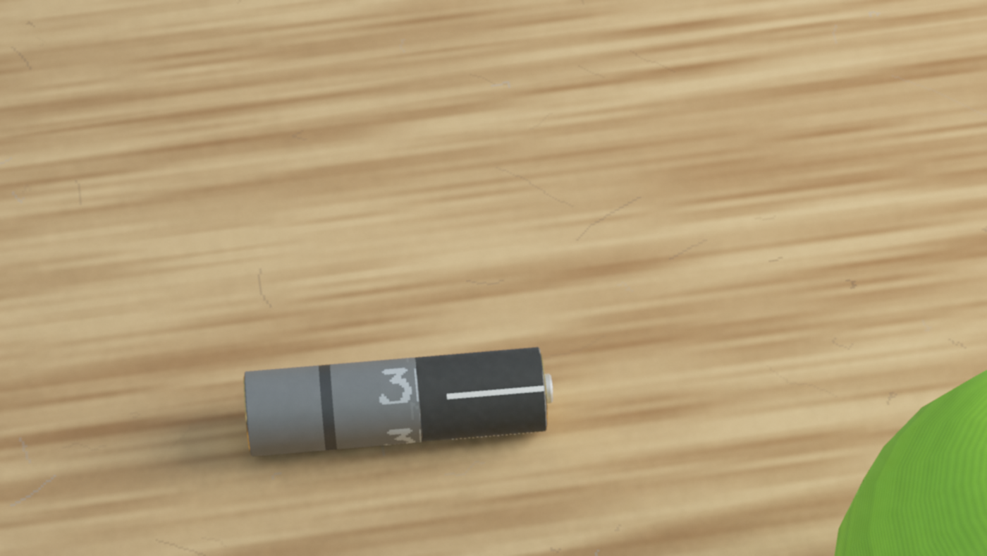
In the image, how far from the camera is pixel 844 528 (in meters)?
0.455

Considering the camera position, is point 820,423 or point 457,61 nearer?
point 820,423

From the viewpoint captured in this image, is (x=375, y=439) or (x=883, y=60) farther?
(x=883, y=60)

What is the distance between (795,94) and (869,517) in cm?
14.5

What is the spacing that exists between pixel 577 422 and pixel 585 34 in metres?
0.091

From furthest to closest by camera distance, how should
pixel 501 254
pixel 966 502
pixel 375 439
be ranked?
pixel 501 254 → pixel 375 439 → pixel 966 502

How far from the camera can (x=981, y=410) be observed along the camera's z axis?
1.448 feet

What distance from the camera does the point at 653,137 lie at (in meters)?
0.566

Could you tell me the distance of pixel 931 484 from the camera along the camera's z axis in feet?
1.430

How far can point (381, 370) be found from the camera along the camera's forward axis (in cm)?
51.5

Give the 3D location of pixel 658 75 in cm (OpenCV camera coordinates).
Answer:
(3.1, -3.8, 57.6)

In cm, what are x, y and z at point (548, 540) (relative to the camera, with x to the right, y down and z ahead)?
(0.9, 4.3, 51.0)

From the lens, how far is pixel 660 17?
1.922ft

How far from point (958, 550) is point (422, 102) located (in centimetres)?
17.9

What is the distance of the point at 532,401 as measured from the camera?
0.514 meters

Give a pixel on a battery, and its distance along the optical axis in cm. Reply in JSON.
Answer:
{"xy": [396, 401], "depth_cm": 51.2}

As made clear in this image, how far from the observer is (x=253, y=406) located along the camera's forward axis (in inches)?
20.14
